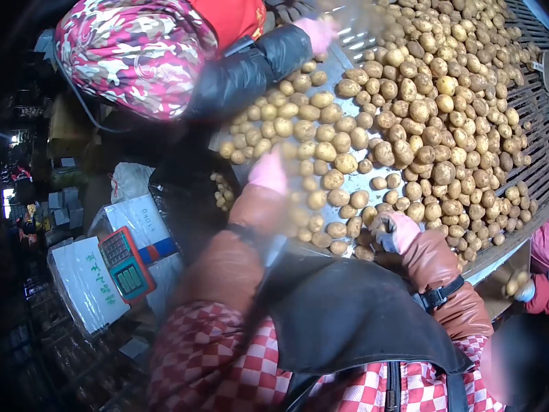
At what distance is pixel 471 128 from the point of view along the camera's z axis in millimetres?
294

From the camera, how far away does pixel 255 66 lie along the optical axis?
31.4 cm

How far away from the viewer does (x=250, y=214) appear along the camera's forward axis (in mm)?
391

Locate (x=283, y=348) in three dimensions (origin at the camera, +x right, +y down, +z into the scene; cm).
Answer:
(0.6, 13.7, 16.9)

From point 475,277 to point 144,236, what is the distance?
1.224 metres

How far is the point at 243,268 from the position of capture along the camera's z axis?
347mm

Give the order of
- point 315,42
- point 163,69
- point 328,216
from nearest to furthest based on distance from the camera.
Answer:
point 163,69 < point 315,42 < point 328,216

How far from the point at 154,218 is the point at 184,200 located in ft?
0.708

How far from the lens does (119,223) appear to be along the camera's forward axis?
2.346 ft

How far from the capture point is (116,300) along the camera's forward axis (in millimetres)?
736

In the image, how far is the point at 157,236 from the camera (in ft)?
2.691

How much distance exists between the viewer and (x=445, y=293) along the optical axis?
0.268 m

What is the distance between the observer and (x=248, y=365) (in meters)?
0.141

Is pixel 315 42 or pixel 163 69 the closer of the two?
pixel 163 69

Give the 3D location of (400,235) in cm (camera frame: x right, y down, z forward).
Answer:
(24.7, 5.9, 35.8)

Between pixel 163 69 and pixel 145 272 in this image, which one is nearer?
pixel 163 69

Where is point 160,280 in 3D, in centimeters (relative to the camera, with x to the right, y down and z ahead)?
(-48.5, 31.4, 76.0)

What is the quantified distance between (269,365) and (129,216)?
0.879 metres

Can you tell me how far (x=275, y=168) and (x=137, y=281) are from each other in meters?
0.610

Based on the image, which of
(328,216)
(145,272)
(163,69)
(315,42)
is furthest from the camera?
(145,272)

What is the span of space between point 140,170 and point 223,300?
115.8 cm

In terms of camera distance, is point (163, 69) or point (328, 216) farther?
point (328, 216)

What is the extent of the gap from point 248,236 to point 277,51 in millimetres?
354
